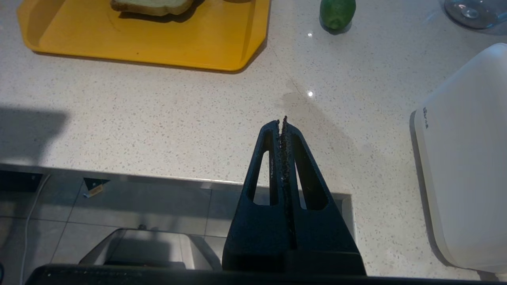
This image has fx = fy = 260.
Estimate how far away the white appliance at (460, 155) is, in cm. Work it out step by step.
True size ≈ 23.3 cm
Endpoints: (460, 69), (460, 266)
Size in pixels = 266 − 69 = 197 px
Depth = focal length × true size ÷ size in pixels = 260 × 23.3 ÷ 197 = 30.8 cm
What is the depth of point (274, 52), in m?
0.447
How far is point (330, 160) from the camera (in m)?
0.366
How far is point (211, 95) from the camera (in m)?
0.405
